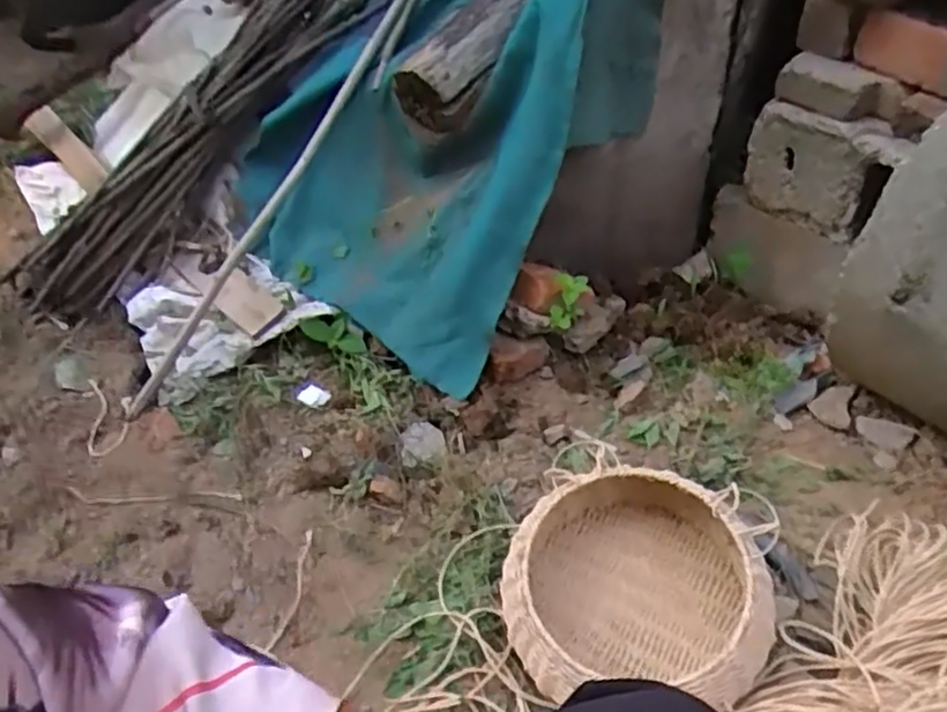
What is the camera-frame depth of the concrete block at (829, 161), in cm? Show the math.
Edges: (751, 133), (882, 189)
Real size across the line of sight ≈ 25.2 cm
Apparent size = √((882 - 751)² + (189 - 133)²) = 142 px
Focal length ≈ 740 px
Distance = focal length · real size / apparent size = 740 · 25.2 / 142 = 131.3 cm
